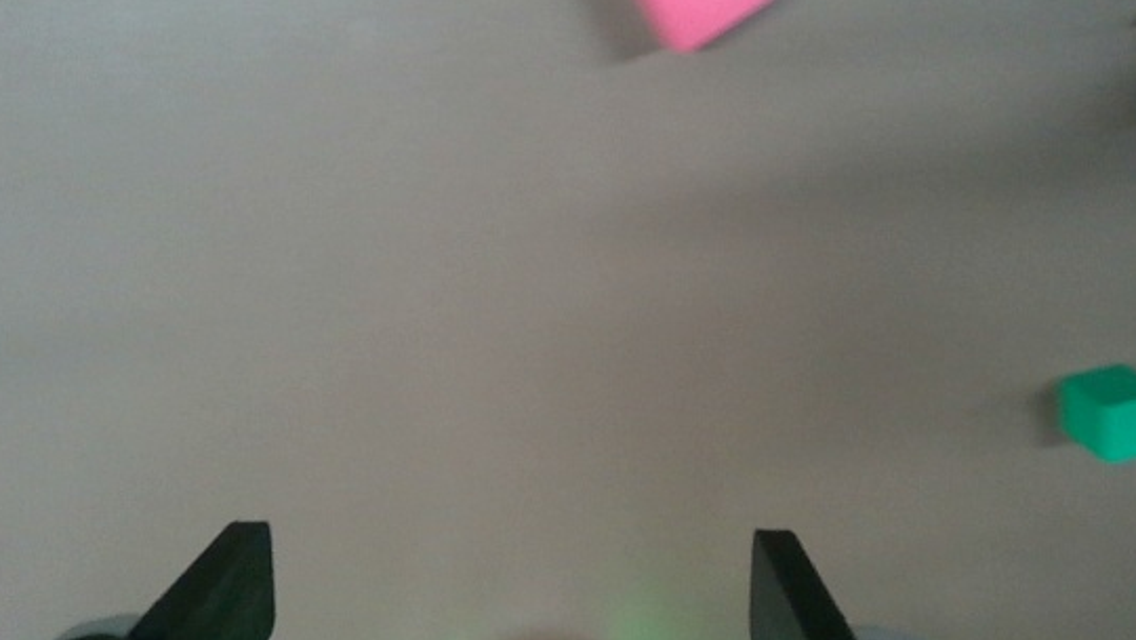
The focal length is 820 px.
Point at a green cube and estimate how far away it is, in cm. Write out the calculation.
Pixel: (1116, 413)
Edge pixels: (1111, 368), (1124, 459)
Size in pixels = sqrt((1124 - 1111)**2 + (459 - 368)**2) = 92 px
Actual size ~ 6.9 cm
Distance = focal length * actual size / size in pixels = 820 * 6.9 / 92 = 61.5 cm
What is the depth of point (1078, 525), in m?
0.680
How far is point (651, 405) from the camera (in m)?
0.622
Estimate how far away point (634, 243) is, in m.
0.580
